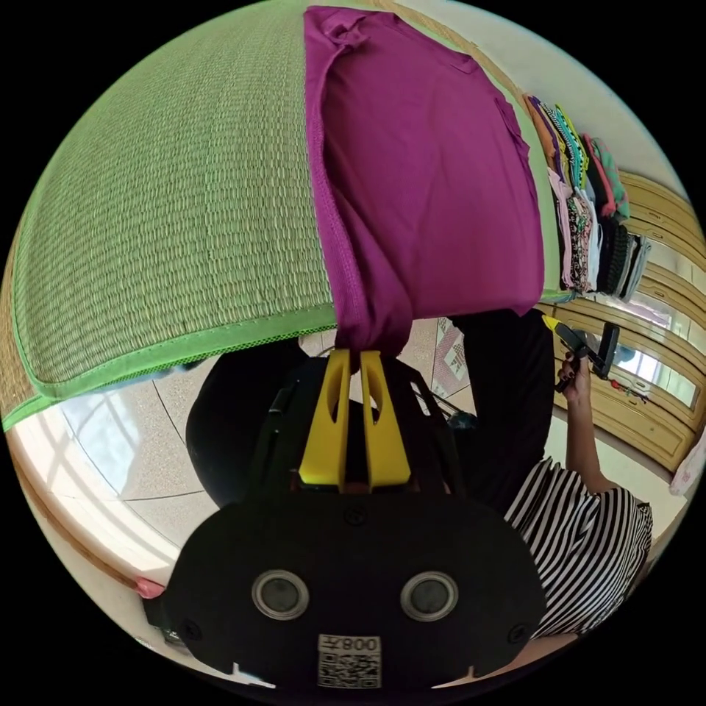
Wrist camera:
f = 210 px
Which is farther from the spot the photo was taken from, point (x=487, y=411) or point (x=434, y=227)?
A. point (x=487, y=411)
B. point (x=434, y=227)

A

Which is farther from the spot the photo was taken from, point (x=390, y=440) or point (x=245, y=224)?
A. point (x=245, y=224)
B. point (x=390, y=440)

A

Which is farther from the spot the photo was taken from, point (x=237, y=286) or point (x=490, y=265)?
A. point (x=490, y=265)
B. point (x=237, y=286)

A

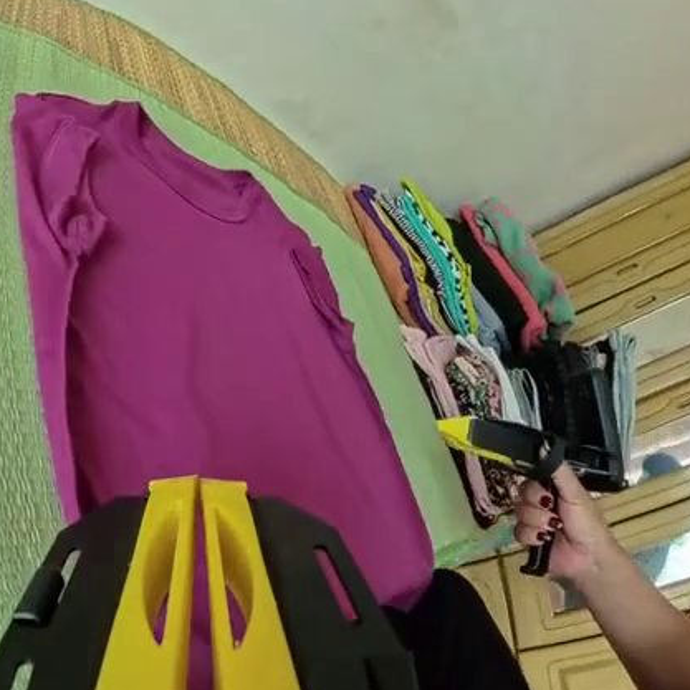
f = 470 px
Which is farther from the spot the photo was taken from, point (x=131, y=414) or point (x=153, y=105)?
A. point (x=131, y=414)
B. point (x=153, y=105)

B

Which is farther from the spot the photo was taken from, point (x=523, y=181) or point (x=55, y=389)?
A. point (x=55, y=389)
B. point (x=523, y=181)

B

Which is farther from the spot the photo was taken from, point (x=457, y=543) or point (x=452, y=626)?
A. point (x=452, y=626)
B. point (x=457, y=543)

B

